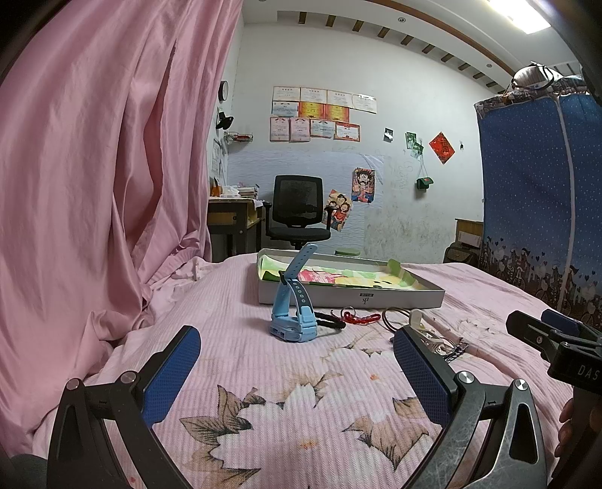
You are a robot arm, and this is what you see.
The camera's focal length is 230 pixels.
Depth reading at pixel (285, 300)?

about 0.26 meters

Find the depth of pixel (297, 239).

about 1.74 meters

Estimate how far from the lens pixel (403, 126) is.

about 2.08 meters

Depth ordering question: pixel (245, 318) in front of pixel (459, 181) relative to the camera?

yes

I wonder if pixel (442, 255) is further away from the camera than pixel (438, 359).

yes

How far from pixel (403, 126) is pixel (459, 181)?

about 1.01 meters

